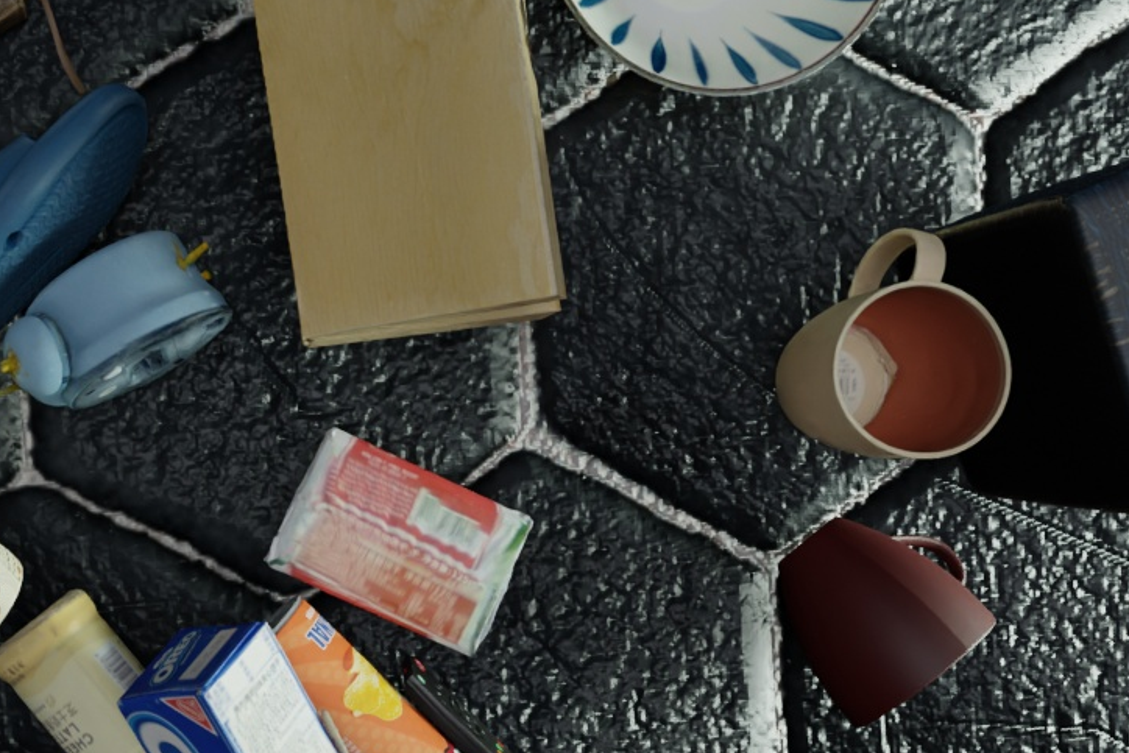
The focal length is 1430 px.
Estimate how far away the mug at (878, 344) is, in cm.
69.8
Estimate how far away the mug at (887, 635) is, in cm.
72.8
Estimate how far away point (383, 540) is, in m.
0.695
